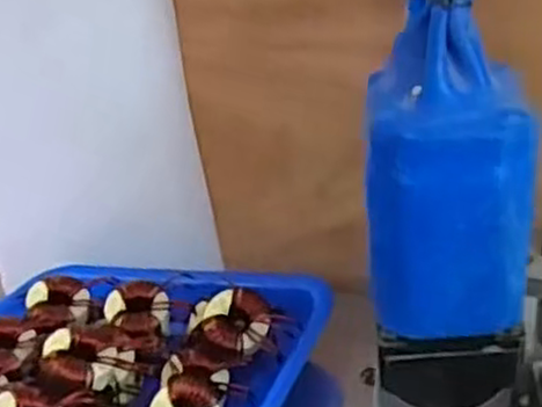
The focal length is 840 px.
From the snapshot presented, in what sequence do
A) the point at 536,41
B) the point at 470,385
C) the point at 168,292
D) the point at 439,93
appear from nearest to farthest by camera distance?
the point at 439,93
the point at 470,385
the point at 536,41
the point at 168,292

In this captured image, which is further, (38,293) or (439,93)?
(38,293)

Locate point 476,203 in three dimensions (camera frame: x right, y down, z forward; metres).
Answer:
(0.072, 0.000, 0.289)

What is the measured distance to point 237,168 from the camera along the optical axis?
1.808 feet

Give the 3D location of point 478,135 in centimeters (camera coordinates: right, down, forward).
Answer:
(6.9, -2.3, 27.4)

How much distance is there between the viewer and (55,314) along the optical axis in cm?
56.2

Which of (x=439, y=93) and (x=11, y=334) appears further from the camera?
(x=11, y=334)

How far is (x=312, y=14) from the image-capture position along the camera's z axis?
18.75 inches

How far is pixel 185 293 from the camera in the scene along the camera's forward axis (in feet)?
1.755

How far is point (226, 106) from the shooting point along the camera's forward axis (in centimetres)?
52.8

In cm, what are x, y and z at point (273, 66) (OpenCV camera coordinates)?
(0.2, -8.2, 50.5)

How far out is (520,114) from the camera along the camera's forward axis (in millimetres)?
281

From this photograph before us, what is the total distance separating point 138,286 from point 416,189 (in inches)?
12.01

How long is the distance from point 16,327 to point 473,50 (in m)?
0.371

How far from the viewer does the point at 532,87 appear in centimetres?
47.4

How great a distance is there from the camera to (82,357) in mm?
479

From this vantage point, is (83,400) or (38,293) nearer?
(83,400)

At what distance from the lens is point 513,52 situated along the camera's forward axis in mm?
466

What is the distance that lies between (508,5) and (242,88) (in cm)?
16.8

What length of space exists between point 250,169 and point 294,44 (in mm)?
95

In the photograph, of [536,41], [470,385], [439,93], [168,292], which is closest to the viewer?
[439,93]

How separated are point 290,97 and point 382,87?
0.706 feet

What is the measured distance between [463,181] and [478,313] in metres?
0.059
